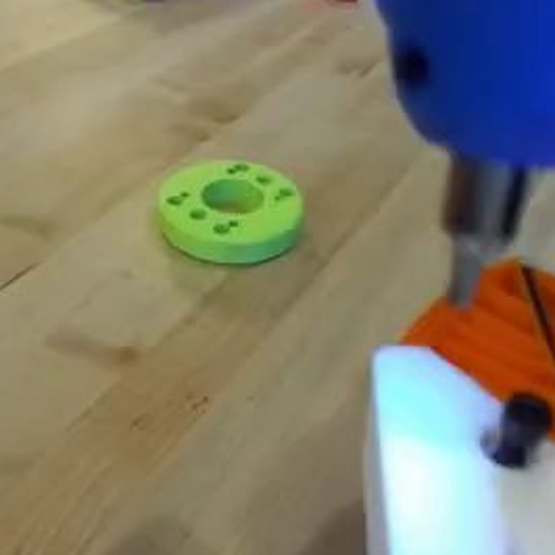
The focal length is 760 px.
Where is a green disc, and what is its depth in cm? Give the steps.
Location: (228, 203)
Endpoints: (159, 212), (303, 212)
Size in the image = 303 - 159 = 144 px
Real size ≈ 8.5 cm
Distance from the camera = focal length * real size / size in the image = 760 * 8.5 / 144 = 44.9 cm
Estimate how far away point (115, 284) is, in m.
0.42
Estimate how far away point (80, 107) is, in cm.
56.5
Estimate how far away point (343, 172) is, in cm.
54.3
